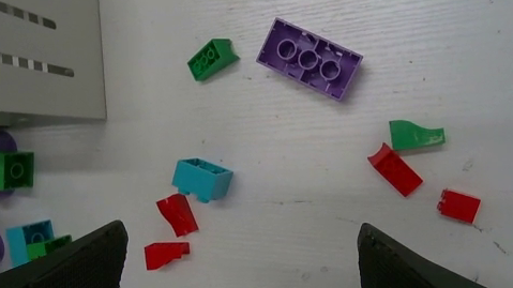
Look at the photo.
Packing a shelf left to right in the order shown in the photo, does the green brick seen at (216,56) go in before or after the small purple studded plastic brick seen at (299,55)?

Before.

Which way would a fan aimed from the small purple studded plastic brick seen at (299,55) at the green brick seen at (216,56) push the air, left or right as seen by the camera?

Left.

